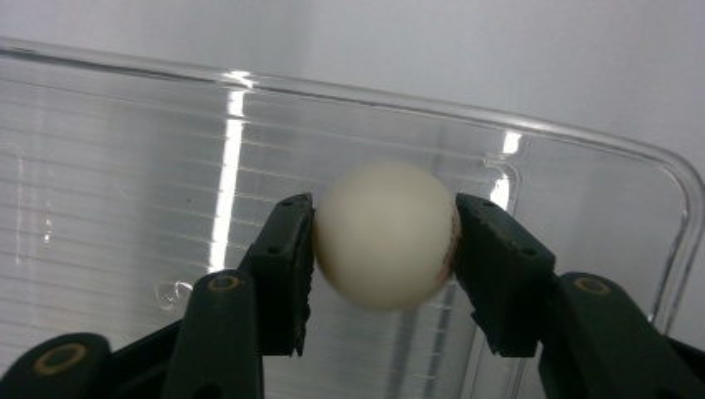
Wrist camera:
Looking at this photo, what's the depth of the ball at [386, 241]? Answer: 7.1 centimeters, roughly.
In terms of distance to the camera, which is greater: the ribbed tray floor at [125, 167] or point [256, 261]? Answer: It's the ribbed tray floor at [125, 167].
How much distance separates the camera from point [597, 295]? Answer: Depth: 6.4 centimeters.
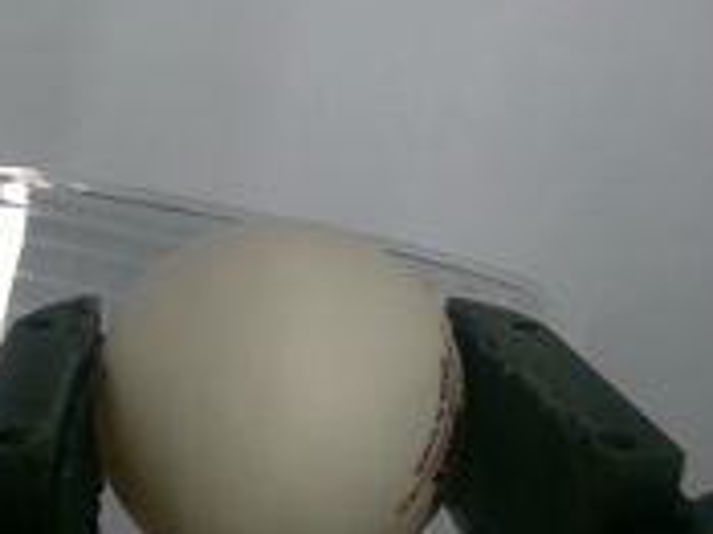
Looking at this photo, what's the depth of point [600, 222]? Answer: 25.6 centimeters, roughly.
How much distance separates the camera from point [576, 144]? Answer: Depth: 25.6 centimeters.
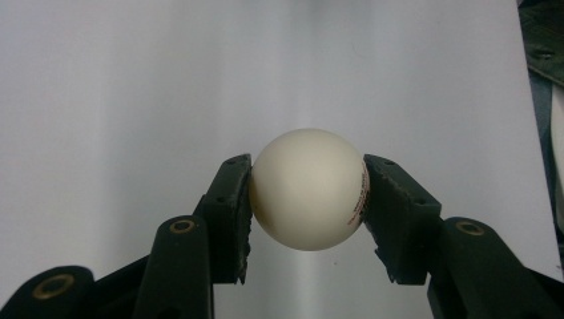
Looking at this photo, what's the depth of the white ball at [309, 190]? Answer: 7.1 centimeters, roughly.
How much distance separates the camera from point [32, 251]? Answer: Depth: 18.3 centimeters.
